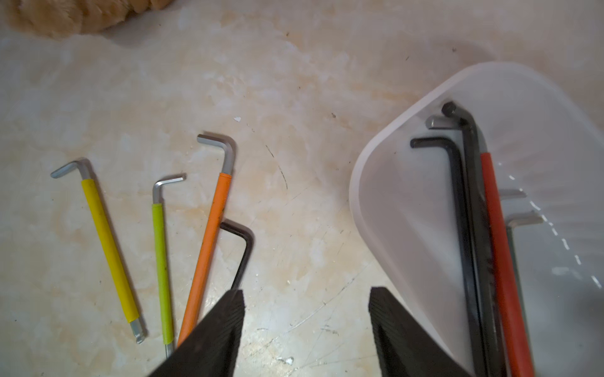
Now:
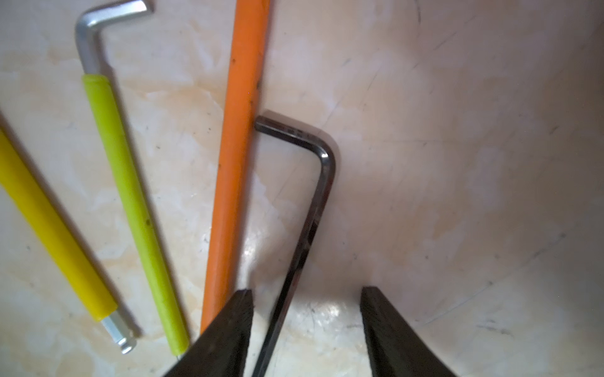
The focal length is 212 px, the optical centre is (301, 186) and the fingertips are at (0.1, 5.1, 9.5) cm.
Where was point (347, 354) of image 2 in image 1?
[256, 347]
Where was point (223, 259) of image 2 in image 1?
[198, 288]
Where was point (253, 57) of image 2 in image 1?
[222, 198]
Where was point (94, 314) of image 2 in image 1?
[127, 318]
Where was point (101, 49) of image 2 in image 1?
[161, 192]
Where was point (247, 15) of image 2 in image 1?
[220, 186]
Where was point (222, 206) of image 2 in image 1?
[201, 261]
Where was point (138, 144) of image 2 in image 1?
[168, 231]
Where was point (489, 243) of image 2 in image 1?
[321, 282]
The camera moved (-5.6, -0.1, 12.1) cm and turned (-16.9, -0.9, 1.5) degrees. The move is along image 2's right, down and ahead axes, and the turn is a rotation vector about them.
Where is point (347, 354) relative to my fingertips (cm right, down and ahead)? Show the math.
In image 1: (256, 347)
Lens distortion: small
With the camera's turn undone = (256, 347) rotated by (16.9, 0.9, -1.5) degrees = (269, 265)
Disparity in y = 265 - 354 = -89 px
Pixels from centre = 265 - 186 = 79 px
Depth = (focal length × move down - pixels from centre × move ahead) / disparity = (212 × (-0.1) - 79 × 12.1) / (-89) = (-21.2 - 955.9) / (-89) = -977.1 / (-89) = 11.0 cm
Right of the camera ≈ 2.4 cm
Down from the camera ≈ 8.1 cm
From the fingertips = (right, down, depth) - fingertips = (2.4, 8.1, 11.0) - (0.1, 5.1, 9.5) = (2.3, 3.0, 1.5) cm
Between the fingers? no
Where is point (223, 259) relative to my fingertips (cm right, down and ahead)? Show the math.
In image 1: (198, 288)
Lens distortion: small, but non-square pixels can throw off triangulation
Depth ≈ 9.1 cm
Right of the camera ≈ -3.4 cm
Down from the camera ≈ 2.9 cm
From the fingertips = (right, down, depth) - fingertips = (-3.4, 2.9, 9.1) - (0.1, 5.1, 9.5) = (-3.5, -2.2, -0.4) cm
Between the fingers? no
